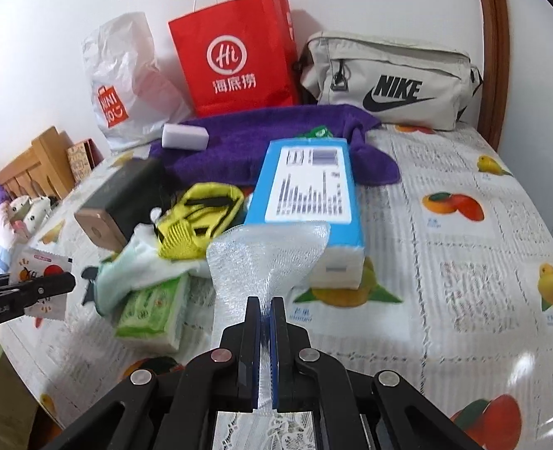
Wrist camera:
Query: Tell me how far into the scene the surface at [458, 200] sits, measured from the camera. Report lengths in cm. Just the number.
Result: 25.6
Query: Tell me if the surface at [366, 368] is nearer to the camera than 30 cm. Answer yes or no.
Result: yes
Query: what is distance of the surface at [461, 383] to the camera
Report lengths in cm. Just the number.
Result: 12.1
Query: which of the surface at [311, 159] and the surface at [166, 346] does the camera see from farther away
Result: surface at [311, 159]
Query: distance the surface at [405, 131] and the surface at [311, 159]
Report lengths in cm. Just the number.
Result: 28.9
